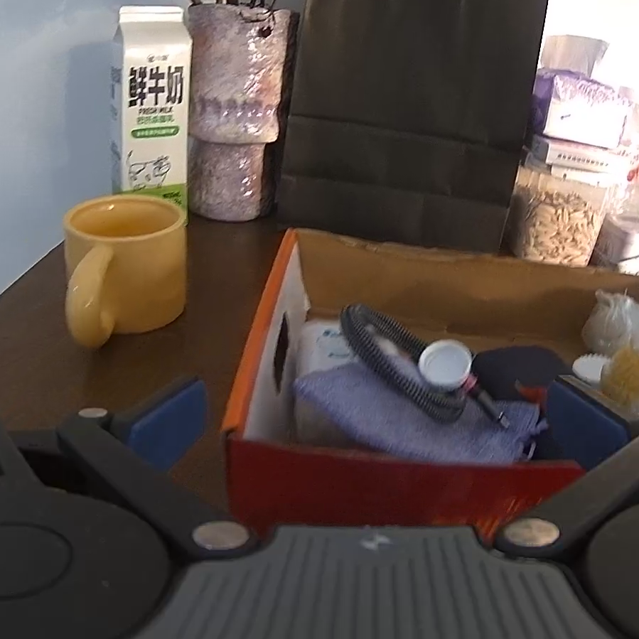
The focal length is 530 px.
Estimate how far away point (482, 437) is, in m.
0.278
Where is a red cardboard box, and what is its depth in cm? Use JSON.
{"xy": [367, 476], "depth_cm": 19.4}
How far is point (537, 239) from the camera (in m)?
0.593
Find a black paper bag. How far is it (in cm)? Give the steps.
Pixel: (410, 95)
Edges: (293, 78), (530, 116)
Size in pixels = √((530 - 293)² + (116 - 78)²) = 240 px
Actual size ≈ 25.4 cm
Depth = focal length · actual size / size in pixels = 530 · 25.4 / 240 = 56.1 cm
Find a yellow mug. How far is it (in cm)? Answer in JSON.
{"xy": [126, 266], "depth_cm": 33.1}
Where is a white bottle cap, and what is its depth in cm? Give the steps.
Pixel: (443, 362)
Edges: (417, 366), (470, 365)
Size in pixels = √((470 - 417)² + (366 - 365)²) = 53 px
Actual size ≈ 3.1 cm
Depth = focal length · actual size / size in pixels = 530 · 3.1 / 53 = 31.0 cm
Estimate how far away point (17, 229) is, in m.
0.700
